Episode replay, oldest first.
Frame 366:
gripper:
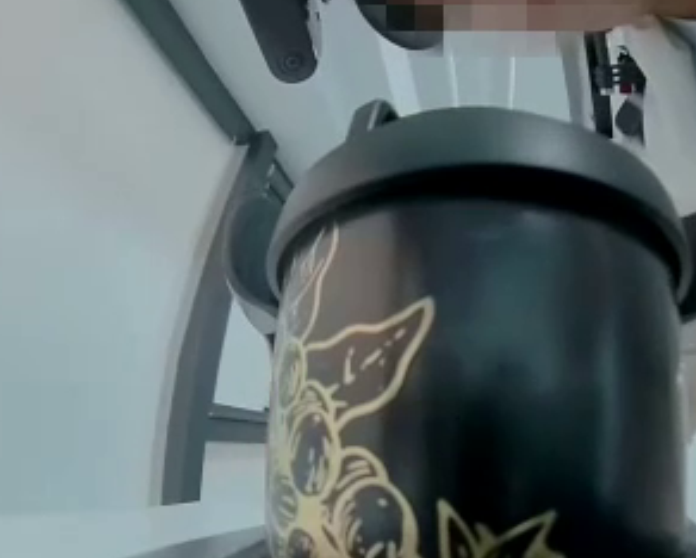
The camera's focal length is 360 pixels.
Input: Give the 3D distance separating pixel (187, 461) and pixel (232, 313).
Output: approx. 48.8 cm
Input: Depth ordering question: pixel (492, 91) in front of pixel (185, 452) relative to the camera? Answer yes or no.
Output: no
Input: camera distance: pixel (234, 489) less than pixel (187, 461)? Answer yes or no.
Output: no
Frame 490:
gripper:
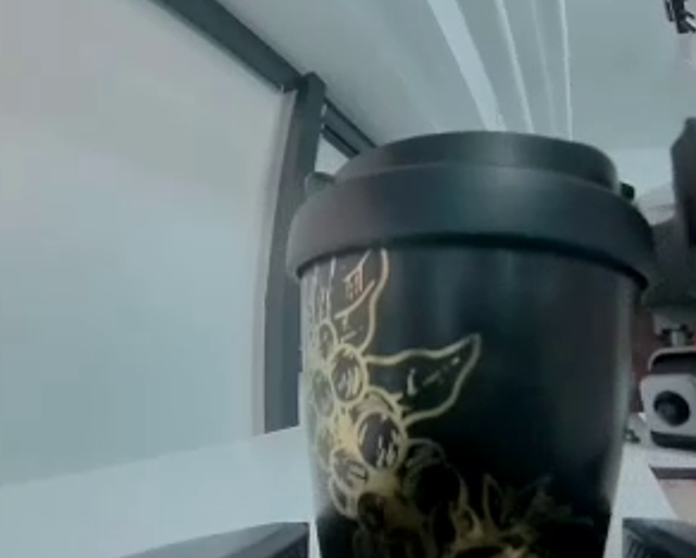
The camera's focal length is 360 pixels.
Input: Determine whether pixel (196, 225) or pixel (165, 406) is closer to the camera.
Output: pixel (165, 406)
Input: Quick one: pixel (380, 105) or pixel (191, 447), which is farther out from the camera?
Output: pixel (380, 105)
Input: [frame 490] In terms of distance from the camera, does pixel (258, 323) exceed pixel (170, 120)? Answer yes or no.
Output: yes
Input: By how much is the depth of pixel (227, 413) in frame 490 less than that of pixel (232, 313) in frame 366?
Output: 25.2 cm
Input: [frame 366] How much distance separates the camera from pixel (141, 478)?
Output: approx. 81.5 cm
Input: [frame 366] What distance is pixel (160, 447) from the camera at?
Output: approx. 86.5 cm
